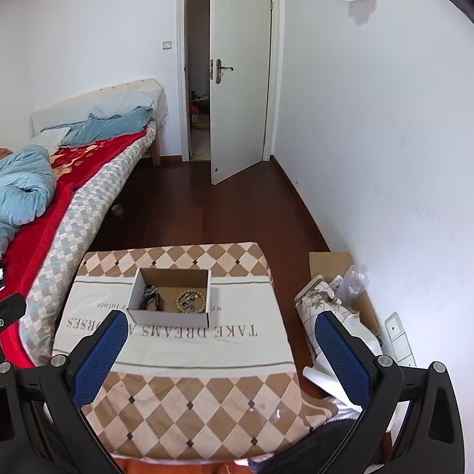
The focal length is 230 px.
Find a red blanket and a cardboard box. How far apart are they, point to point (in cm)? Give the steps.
Red blanket: at (75, 167), depth ≈ 117.0 cm
Cardboard box: at (172, 282), depth ≈ 56.3 cm
Difference in the image plane ≈ 102.3 cm
Depth difference = 117.0 - 56.3 = 60.7 cm
Total distance = √(difference in the image plane² + depth difference²) = √(102.3² + 60.7²) = 119.0 cm
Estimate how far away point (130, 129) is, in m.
1.550
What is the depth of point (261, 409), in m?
0.357
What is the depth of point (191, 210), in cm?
160.7
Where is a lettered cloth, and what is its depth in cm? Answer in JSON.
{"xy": [215, 394], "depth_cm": 38.2}
